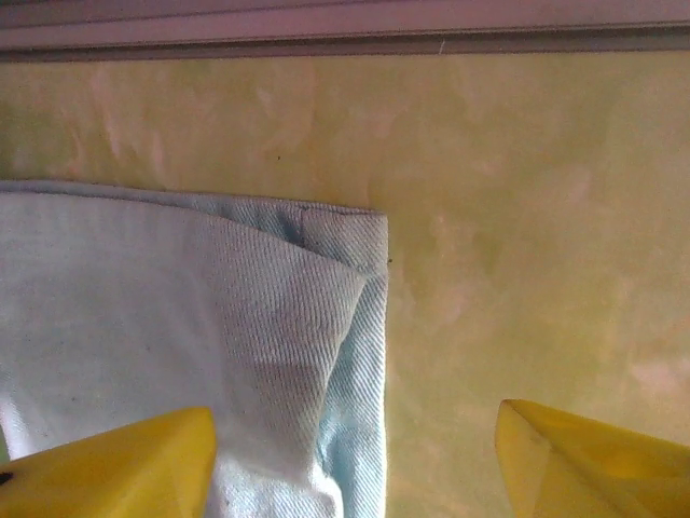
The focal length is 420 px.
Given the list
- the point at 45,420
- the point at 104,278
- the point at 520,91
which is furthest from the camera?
the point at 45,420

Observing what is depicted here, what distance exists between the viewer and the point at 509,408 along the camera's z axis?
86 mm

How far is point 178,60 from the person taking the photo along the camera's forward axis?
15.1cm

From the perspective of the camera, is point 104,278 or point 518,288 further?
point 104,278

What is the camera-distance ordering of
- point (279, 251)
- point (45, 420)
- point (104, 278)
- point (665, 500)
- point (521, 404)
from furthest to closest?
point (45, 420), point (104, 278), point (279, 251), point (521, 404), point (665, 500)

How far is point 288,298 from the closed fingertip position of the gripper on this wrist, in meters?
0.052

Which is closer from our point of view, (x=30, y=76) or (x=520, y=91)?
(x=520, y=91)

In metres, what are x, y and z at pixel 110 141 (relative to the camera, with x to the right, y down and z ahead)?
(-0.099, -0.049, 0.174)

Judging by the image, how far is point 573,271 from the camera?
0.112m

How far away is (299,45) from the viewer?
0.429 feet

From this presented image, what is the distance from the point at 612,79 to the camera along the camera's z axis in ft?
0.324

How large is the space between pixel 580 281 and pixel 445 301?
3.7cm

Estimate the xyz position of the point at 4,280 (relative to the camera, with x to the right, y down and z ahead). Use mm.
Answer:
(-167, 10, 201)

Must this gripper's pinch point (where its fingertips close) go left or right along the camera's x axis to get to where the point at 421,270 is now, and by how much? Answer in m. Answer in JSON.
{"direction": "right", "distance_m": 0.021}

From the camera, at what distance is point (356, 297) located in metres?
0.131

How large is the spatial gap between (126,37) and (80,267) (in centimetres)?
9.9

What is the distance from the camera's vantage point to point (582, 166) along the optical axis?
0.106 m

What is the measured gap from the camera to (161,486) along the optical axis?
69 mm

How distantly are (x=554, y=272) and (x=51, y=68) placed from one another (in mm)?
214

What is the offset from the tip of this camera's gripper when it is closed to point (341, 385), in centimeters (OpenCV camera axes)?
(-0.4, 0.7, 5.1)

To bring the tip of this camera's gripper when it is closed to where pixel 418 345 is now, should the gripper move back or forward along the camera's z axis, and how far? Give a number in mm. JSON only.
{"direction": "forward", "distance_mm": 44}

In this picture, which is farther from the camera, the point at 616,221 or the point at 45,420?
the point at 45,420

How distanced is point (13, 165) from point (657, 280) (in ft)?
0.886

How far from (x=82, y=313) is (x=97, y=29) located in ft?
0.402

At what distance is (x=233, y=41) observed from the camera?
141mm

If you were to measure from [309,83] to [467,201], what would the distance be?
61 millimetres

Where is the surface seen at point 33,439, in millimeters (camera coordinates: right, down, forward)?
(-177, 101, 234)
